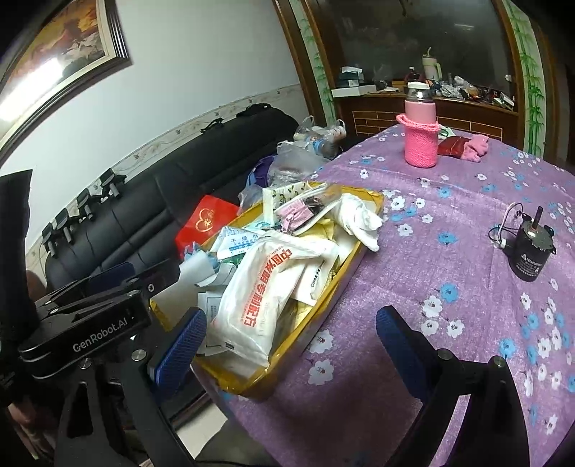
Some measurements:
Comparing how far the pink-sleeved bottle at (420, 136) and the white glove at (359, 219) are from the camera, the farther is the pink-sleeved bottle.
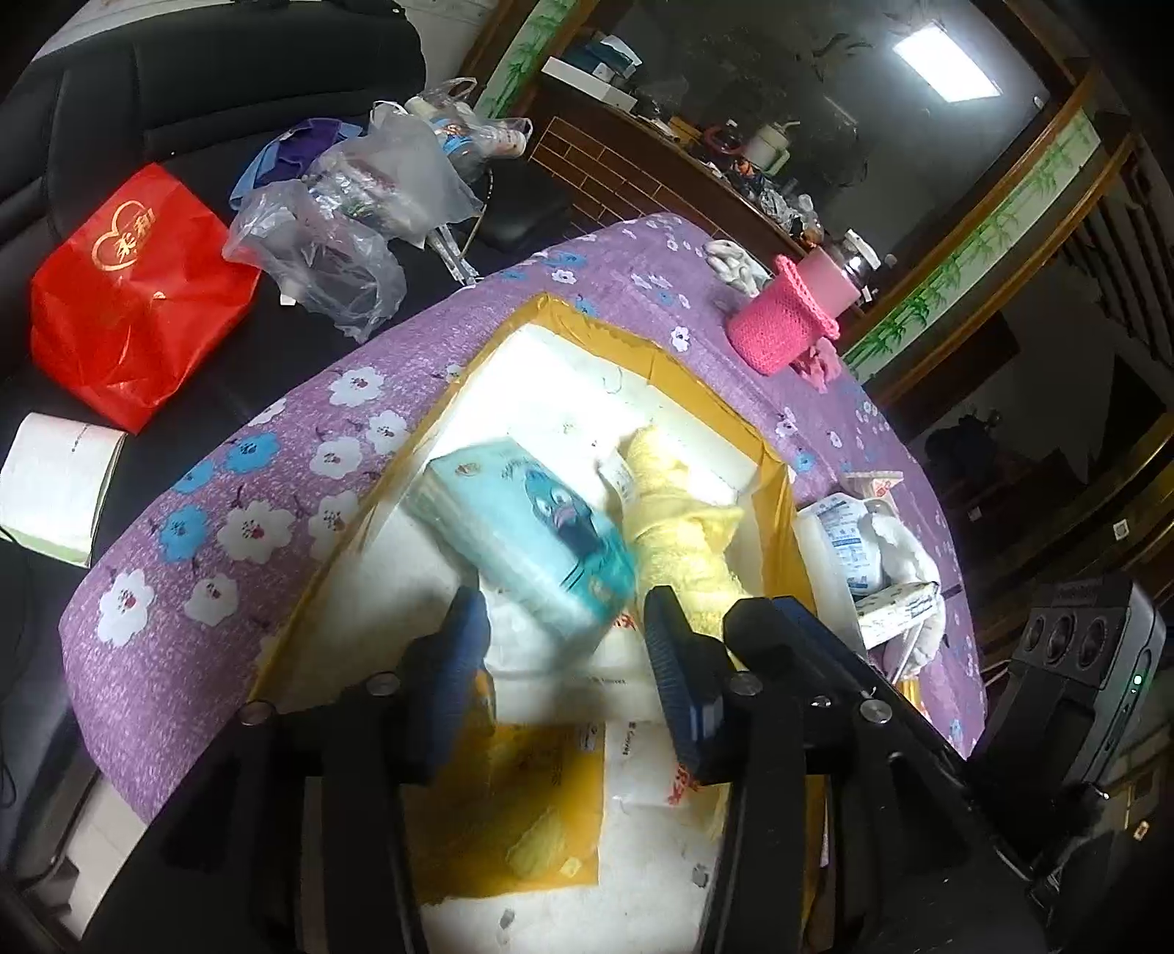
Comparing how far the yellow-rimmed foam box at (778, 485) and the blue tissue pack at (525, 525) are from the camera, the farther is the yellow-rimmed foam box.
